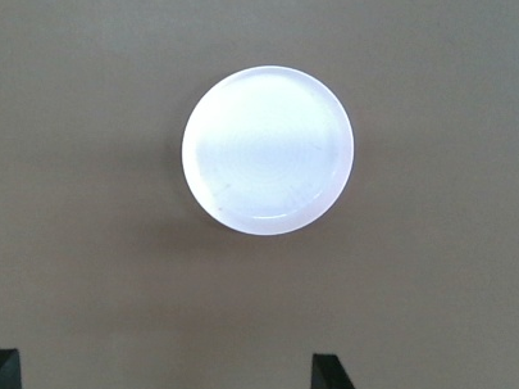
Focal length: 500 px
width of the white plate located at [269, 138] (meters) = 0.18
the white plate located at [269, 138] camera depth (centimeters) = 54
